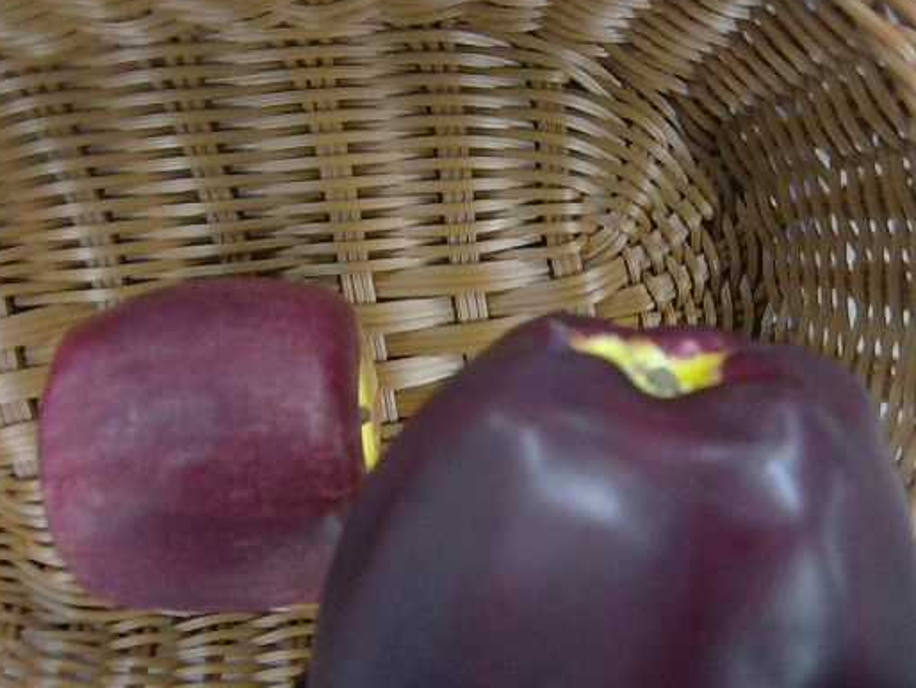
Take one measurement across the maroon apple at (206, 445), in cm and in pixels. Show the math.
Actual size ≈ 7.2 cm
Opposite edges: (206, 280), (206, 610)
Size in pixels = 610 − 280 = 330 px
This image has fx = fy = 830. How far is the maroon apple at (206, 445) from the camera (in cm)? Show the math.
Depth = focal length × actual size ÷ size in pixels = 830 × 7.2 ÷ 330 = 18.1 cm
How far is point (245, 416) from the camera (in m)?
0.166
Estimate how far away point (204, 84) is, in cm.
21.6
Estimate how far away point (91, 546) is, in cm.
16.9
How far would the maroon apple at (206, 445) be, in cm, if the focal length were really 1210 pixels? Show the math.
Depth = focal length × actual size ÷ size in pixels = 1210 × 7.2 ÷ 330 = 26.4 cm
